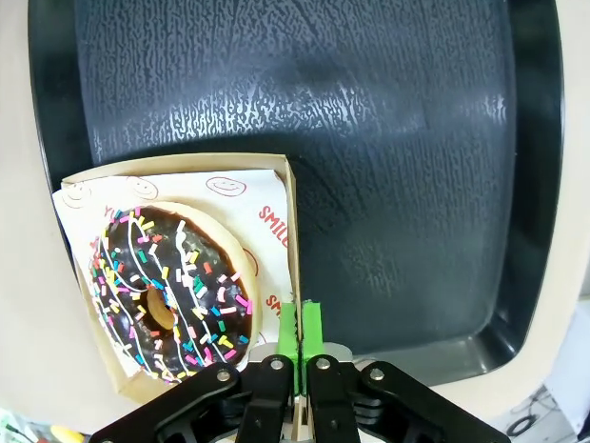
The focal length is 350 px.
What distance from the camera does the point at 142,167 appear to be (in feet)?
0.47

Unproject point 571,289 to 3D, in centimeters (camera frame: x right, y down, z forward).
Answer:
(22.5, 5.3, 21.4)

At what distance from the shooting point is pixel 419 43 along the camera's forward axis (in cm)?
15.4

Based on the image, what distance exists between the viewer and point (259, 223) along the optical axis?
14.2 cm

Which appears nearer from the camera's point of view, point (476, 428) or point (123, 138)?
point (476, 428)

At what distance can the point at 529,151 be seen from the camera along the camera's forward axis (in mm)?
166

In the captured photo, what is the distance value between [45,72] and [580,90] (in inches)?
12.82

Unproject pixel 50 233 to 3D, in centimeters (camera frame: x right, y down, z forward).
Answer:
(-16.4, 0.7, 19.2)

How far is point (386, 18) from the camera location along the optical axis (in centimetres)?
15.0

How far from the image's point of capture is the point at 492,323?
0.21 m

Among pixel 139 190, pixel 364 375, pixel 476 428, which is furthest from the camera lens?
pixel 139 190

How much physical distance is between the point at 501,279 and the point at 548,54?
0.15m

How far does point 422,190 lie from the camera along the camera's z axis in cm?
18.2

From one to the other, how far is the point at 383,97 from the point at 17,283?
0.944 ft

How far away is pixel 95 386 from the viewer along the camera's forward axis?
0.24m

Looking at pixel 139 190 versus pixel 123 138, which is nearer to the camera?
pixel 139 190

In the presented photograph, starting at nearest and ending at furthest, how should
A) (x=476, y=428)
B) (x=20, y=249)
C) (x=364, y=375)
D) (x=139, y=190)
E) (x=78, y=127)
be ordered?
(x=476, y=428) → (x=364, y=375) → (x=139, y=190) → (x=78, y=127) → (x=20, y=249)

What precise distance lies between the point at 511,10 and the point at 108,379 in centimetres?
38.5

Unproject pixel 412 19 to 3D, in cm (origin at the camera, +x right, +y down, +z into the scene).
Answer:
(6.0, -10.4, 15.0)

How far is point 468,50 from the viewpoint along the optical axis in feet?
0.51

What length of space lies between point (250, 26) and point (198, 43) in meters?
0.03

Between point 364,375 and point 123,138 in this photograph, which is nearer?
point 364,375

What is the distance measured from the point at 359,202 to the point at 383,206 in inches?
0.56
